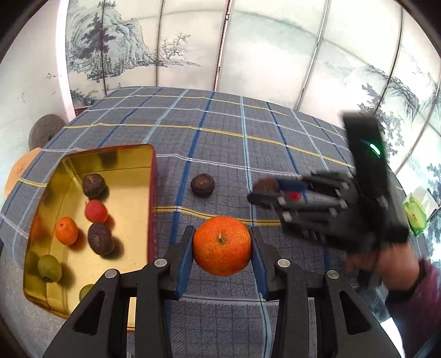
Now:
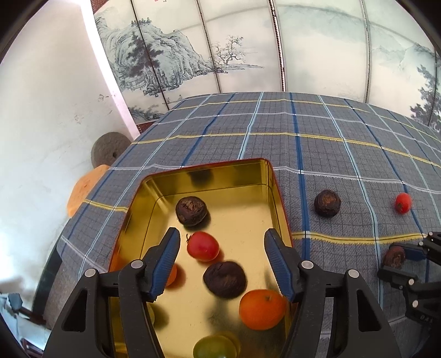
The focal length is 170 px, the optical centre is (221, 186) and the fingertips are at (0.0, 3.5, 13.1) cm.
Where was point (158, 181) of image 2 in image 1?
[73, 161]
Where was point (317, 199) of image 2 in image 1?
[192, 180]
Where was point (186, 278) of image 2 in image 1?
[86, 242]
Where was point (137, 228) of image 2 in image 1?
[54, 201]
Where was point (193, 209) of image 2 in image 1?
[93, 183]
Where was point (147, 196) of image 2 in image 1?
[65, 173]
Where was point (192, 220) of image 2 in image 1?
[92, 192]
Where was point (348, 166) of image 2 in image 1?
[239, 157]
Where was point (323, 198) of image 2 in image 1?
[198, 180]
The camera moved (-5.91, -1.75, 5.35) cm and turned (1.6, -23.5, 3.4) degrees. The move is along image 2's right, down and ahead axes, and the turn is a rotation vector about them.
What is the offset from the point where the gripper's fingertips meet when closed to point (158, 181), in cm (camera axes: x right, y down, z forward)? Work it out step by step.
Same point in image 1: (73, 161)
Lens distortion: too large to triangulate
Depth by eye ≈ 23.0 cm
Right of the camera ≈ -9.0 cm
Down from the camera ≈ -0.6 cm
Offset = (right, down, depth) - fingertips = (-9.0, -0.6, 23.0) - (0.0, 3.5, 13.1) = (-9.0, -4.1, 9.9) cm
Would closing now pinch that exact spot? no
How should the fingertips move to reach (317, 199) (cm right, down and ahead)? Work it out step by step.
Same point in image 1: (192, 180)
Lens distortion: too large to triangulate
Depth by eye ≈ 18.3 cm
Right of the camera ≈ 11.8 cm
Down from the camera ≈ 1.6 cm
Offset = (right, down, depth) - fingertips = (11.8, 1.6, 18.3) - (0.0, 3.5, 13.1) = (11.8, -1.9, 5.2) cm
Would closing now pinch that exact spot? no
